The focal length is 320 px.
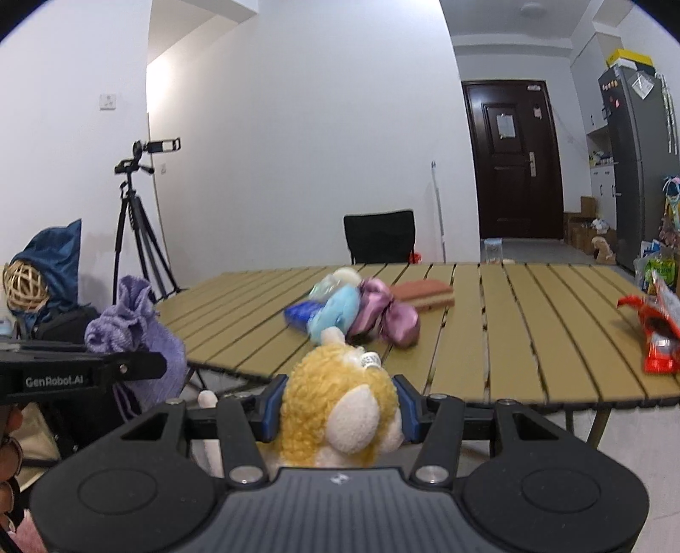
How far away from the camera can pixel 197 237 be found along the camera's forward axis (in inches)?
104.16

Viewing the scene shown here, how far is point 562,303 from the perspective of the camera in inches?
16.66

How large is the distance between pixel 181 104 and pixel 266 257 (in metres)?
1.762

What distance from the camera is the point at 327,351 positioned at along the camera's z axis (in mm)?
121

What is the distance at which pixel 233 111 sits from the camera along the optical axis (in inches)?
81.07

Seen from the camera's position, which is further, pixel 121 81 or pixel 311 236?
pixel 311 236

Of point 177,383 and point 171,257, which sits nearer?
point 177,383

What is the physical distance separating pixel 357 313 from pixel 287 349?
110mm

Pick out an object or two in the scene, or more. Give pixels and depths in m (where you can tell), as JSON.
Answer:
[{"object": "brown sponge-like block", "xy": [425, 293], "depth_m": 0.467}, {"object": "light blue plush", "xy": [335, 312], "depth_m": 0.378}, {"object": "red snack wrapper", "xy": [656, 335]}, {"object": "blue packet", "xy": [304, 314]}, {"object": "pink satin pouch", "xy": [384, 317], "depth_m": 0.383}, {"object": "table", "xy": [531, 340], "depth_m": 0.336}]

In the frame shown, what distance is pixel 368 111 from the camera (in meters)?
1.732

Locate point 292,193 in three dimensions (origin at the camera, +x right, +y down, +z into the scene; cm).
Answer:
(-35.7, -81.6, 213.6)

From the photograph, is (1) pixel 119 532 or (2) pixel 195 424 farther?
(2) pixel 195 424

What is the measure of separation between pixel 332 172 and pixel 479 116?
2715 mm

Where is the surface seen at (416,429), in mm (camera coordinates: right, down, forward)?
(23, 38, 92)

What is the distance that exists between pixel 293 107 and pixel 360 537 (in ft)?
7.802

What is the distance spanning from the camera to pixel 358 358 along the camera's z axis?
11.7cm

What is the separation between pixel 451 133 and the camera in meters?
1.598

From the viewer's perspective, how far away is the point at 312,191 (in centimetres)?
207.4
